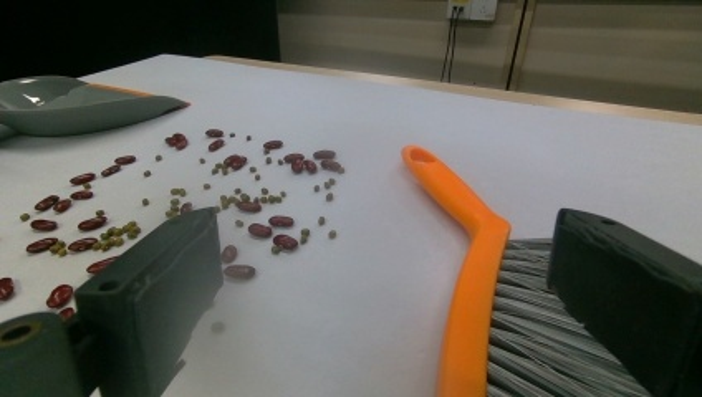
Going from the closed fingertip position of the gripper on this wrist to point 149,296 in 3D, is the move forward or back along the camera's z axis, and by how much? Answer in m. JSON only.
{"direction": "back", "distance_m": 0.050}

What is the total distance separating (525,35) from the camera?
125.2 centimetres

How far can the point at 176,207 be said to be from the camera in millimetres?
235

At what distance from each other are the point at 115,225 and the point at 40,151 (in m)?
0.170

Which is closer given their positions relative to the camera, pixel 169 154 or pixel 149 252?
pixel 149 252

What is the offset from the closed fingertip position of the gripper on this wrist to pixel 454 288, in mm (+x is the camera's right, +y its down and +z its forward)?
(37, 31, 46)

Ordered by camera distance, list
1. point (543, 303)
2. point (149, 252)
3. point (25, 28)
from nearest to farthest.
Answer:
point (149, 252)
point (543, 303)
point (25, 28)

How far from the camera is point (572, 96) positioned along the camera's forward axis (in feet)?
4.220

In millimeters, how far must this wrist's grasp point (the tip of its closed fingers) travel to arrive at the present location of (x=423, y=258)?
87

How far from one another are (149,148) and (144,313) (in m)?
0.295

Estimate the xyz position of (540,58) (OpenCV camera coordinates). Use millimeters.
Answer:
(682, -501, 1272)

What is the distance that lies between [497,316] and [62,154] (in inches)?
14.18

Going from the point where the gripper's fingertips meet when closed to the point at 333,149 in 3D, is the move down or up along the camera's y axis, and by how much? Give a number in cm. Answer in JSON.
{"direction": "up", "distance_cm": 4.9}

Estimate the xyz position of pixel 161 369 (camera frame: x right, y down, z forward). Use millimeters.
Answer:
(-34, 31, 64)

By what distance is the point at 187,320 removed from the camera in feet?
0.245

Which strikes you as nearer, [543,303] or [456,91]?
[543,303]

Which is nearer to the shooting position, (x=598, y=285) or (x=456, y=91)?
(x=598, y=285)

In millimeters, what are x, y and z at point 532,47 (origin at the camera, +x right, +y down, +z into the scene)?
(648, -539, 1265)

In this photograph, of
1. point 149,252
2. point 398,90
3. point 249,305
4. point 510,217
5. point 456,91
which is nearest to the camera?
point 149,252

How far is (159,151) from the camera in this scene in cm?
30.6

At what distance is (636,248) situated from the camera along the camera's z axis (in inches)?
2.60

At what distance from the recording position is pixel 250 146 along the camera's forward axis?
0.309 metres

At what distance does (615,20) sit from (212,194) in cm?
139.8

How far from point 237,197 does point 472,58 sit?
136.0 centimetres

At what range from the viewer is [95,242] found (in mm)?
206

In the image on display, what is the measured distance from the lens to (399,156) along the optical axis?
285 mm

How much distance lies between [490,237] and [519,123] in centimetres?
19.9
